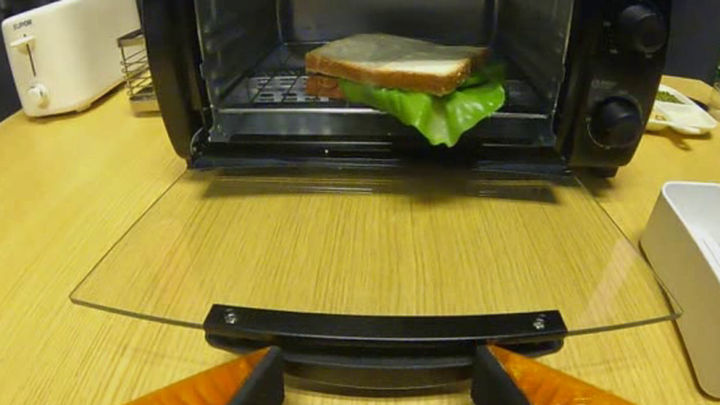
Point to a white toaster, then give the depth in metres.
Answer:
(67, 49), 0.361 metres

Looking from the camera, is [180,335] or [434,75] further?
[434,75]

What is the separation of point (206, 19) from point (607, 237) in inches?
11.98

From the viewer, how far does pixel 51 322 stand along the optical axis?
0.579ft

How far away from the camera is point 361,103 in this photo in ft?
0.870

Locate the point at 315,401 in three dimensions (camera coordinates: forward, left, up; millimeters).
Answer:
(154, 19, -93)

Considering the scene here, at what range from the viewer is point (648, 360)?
0.484ft

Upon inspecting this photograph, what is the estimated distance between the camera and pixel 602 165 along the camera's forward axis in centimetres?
25.3

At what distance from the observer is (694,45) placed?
1.804 ft

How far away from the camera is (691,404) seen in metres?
0.121

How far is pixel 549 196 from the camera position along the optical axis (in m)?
0.260

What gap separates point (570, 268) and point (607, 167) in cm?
11.7

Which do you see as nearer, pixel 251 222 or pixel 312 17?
pixel 251 222

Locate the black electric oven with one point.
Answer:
(406,41)

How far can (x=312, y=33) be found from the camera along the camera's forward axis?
1.304ft

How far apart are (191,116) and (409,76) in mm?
148

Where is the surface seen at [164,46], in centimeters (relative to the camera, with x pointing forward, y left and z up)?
(22.8, 12.6, 10.9)

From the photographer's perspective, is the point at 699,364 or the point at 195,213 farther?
the point at 195,213

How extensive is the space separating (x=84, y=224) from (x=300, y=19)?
0.300 metres
